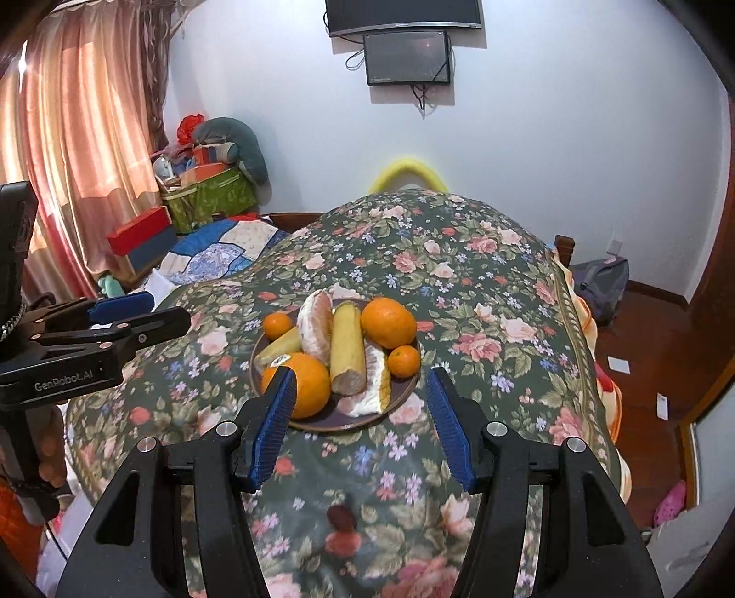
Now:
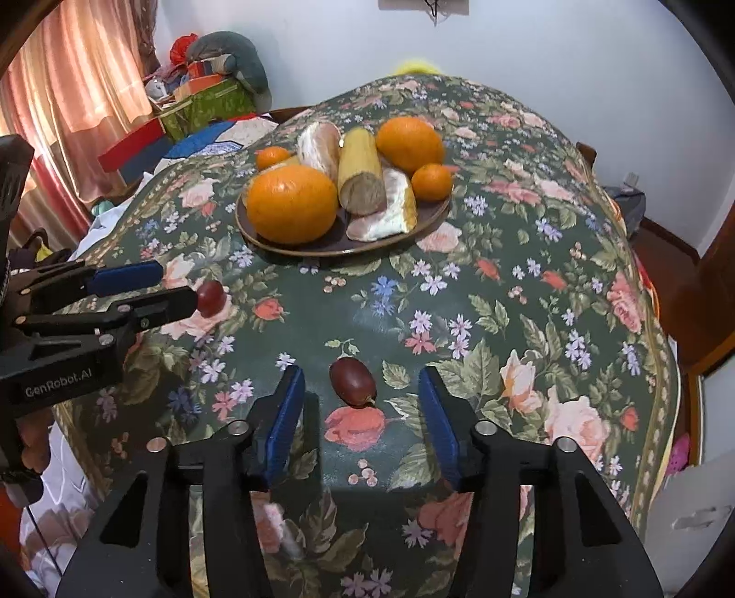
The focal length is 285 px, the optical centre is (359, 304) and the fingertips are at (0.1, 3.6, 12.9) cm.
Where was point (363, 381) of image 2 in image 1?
[347, 519]
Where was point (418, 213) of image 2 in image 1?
[391, 389]
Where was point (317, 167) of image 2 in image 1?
[314, 350]
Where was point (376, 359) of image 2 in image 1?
[357, 503]
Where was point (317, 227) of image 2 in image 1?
[315, 410]
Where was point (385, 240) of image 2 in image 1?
[364, 418]
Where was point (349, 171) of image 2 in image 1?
[338, 367]
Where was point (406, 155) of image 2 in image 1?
[384, 340]
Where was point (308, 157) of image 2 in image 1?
[307, 340]
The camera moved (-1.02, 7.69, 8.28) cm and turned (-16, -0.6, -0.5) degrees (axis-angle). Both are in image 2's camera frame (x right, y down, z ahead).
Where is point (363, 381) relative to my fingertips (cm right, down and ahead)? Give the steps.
In image 1: (347, 519)
Lens distortion: too large to triangulate
Depth by eye ≈ 13.6 cm
Right of the camera = (x - centre x) * depth / focal length = (363 - 359) * 13.6 / 285 = 0.2 cm
Down from the camera = (y - centre y) * depth / focal length = (381 - 304) * 13.6 / 285 = 3.7 cm
Offset = (right, down, depth) - fingertips = (0.2, 3.7, 13.6) - (0.1, 3.6, 12.9) = (0.1, 0.1, 0.7) cm
Would closing now pinch that exact spot? maybe
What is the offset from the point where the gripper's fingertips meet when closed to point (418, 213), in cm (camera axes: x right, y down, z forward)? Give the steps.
In image 1: (391, 389)
Lens distortion: too large to triangulate
Depth by eye ≈ 20.6 cm
Right of the camera ≈ 4.5 cm
Down from the camera ≈ -7.0 cm
Offset = (right, down, depth) - fingertips = (4.5, -7.0, 20.6) - (0.1, 3.6, 12.9) = (4.4, -10.6, 7.7) cm
Would closing now pinch that exact spot? no
